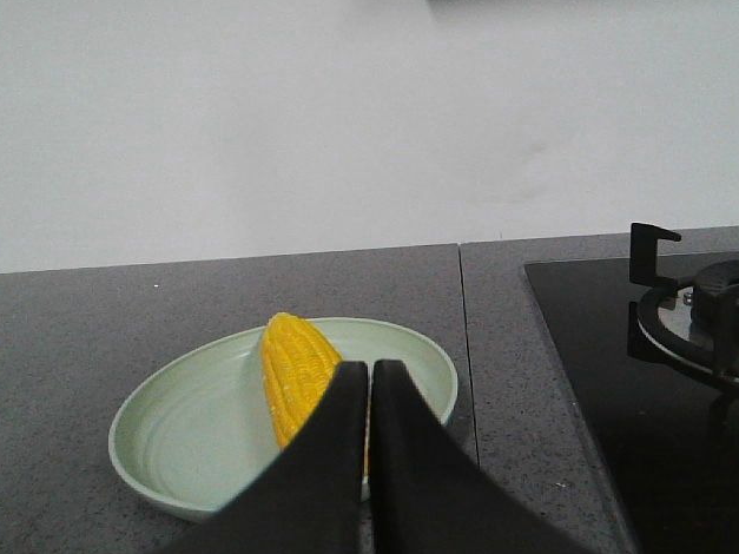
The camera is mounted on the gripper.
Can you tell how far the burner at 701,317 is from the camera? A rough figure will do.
In camera coordinates, the burner at 701,317 has a depth of 41 centimetres.
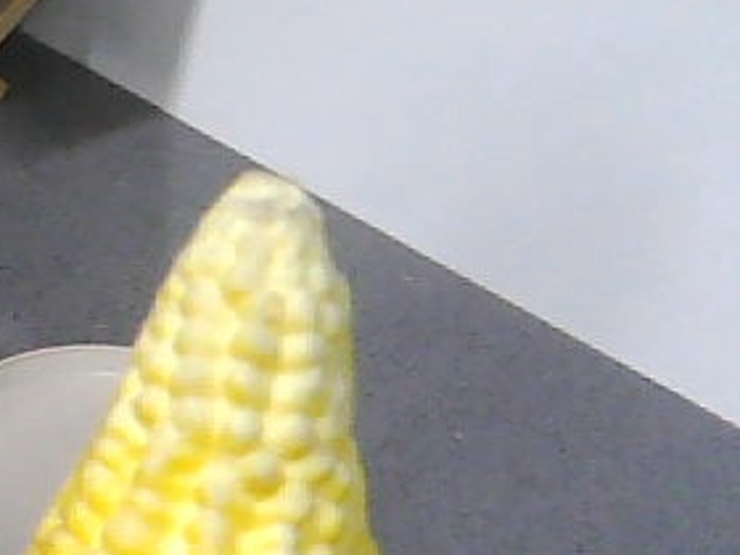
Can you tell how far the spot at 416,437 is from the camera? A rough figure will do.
In camera coordinates, the spot at 416,437 has a depth of 83 centimetres.
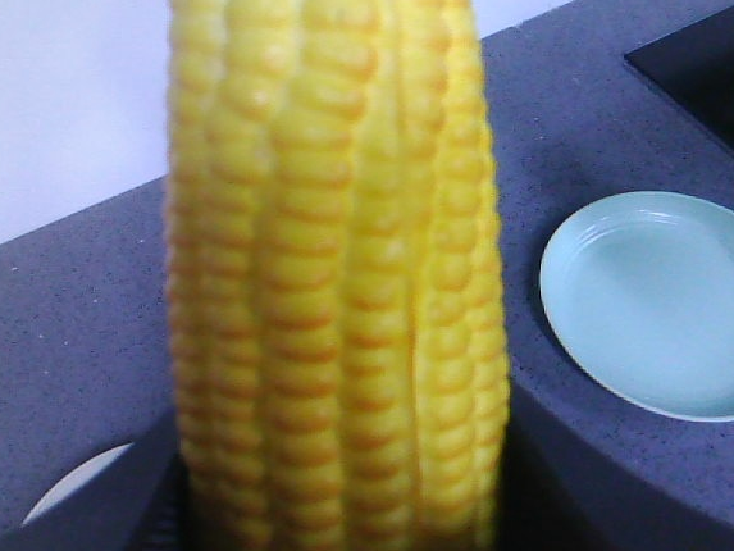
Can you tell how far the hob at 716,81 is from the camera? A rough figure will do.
In camera coordinates, the hob at 716,81 has a depth of 63 centimetres.
